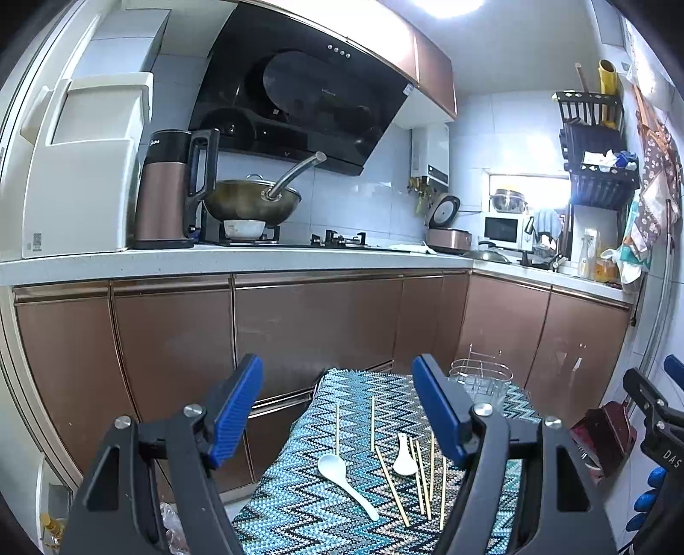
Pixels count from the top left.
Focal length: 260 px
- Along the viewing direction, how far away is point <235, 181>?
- 617 millimetres
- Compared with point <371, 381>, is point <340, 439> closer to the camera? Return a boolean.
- True
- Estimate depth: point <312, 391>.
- 699 millimetres
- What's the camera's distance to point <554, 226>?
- 1105 millimetres
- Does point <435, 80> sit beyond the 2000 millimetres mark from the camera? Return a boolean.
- False
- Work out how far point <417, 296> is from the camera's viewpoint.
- 941 millimetres
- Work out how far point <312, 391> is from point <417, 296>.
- 511 millimetres
